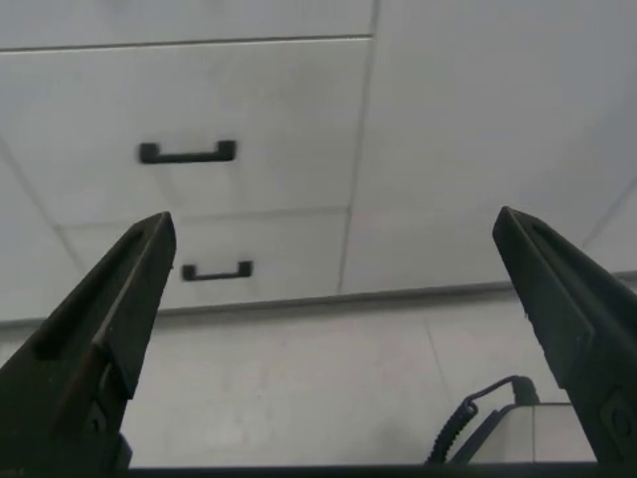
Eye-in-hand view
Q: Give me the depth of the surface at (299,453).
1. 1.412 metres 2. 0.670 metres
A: 2.
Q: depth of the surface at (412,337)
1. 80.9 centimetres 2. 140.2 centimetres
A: 1.
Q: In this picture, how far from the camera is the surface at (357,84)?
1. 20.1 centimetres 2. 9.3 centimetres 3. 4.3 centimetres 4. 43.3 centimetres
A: 4.
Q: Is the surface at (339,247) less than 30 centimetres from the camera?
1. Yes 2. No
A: 2.
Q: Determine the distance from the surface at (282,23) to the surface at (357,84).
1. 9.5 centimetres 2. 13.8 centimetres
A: 1.
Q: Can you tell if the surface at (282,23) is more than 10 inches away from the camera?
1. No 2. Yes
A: 2.
